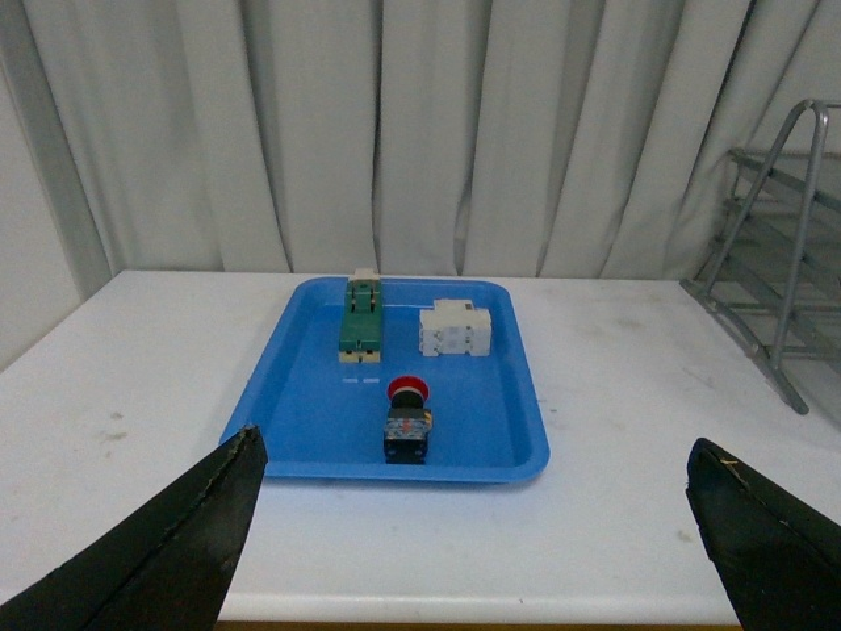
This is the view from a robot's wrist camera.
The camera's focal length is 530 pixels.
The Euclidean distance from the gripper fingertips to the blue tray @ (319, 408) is 0.418 meters.
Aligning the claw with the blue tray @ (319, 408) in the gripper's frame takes 0.104 meters left and 0.252 meters down.
